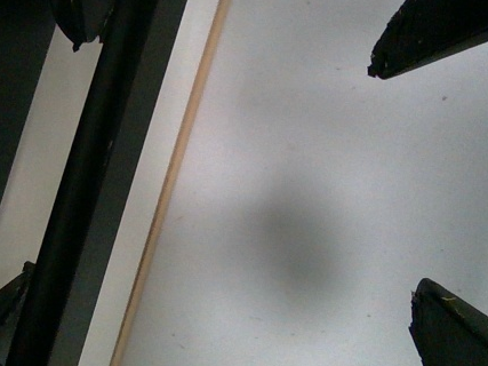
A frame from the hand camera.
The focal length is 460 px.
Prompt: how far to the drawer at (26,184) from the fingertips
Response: 6.1 centimetres

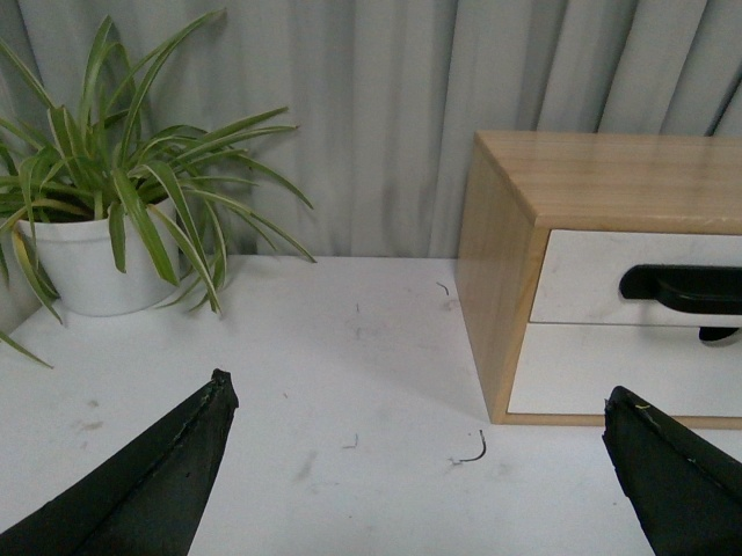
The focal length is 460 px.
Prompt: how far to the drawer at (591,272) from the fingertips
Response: 28.6 centimetres

